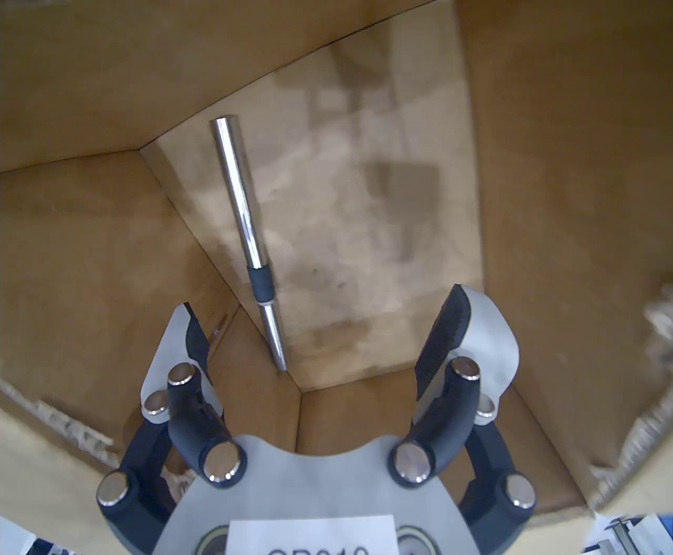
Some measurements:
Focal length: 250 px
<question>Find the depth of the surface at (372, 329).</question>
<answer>~265 millimetres</answer>
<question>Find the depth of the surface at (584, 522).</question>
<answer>~154 millimetres</answer>
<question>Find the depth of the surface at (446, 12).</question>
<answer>~140 millimetres</answer>
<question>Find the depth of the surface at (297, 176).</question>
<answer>~190 millimetres</answer>
